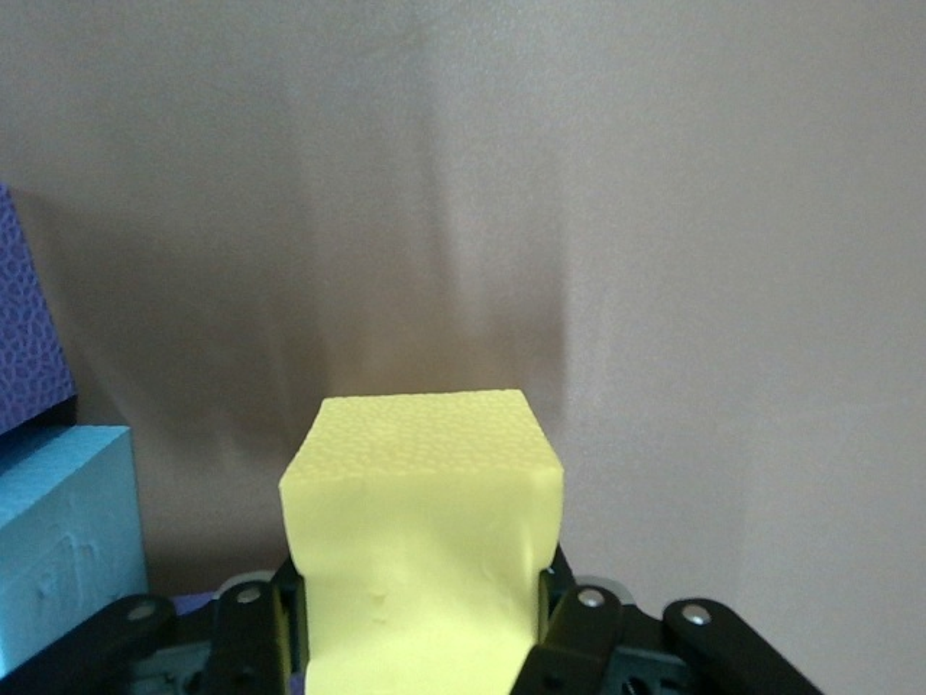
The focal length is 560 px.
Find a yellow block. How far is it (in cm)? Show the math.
Position in the image: (423, 500)
Opposite edges: (290, 542), (556, 542)
Apparent span = 556 − 290 = 266 px
Physical span ≈ 5.9 cm
Depth = focal length × physical span / apparent span = 560 × 5.9 / 266 = 12.4 cm
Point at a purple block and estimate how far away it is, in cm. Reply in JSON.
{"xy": [36, 382], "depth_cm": 14.8}
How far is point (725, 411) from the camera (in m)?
0.183
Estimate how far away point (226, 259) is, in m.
0.158
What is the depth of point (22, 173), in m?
0.148
